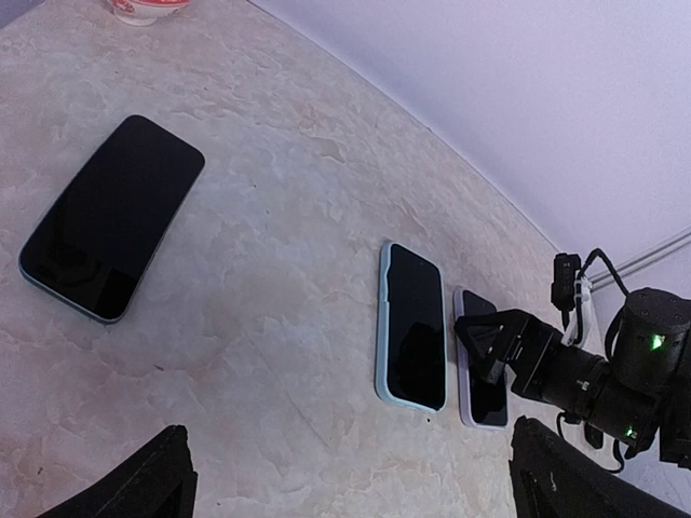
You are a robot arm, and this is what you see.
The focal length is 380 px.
Give the sideways, vertical and forward/back distances from the fingertips to the red-patterned white bowl at (135, 16).
1: 0.191 m left, 0.170 m up, 0.267 m forward
2: 0.191 m right, 0.170 m up, 0.267 m forward
3: 0.191 m right, 0.170 m down, 0.267 m forward
4: 0.191 m left, 0.170 m down, 0.267 m forward
Answer: 1
How big a vertical shift, in the gripper's frame, aims the gripper at the bare black phone at (90, 253)?
Answer: 0.011 m up
How far in the gripper's pointing direction does the bare black phone at (90, 253) lie beyond the fingertips?
1: 0.103 m
2: 0.025 m
3: 0.051 m
Answer: 1
how far is the hand from the light blue case at (384, 394) at the finger tips
1: 0.088 m
2: 0.019 m
3: 0.041 m
4: 0.189 m
Answer: 4
The gripper must shift which way to line up with the bare black phone at (90, 253), left or right?
1: right
2: left
Answer: 2
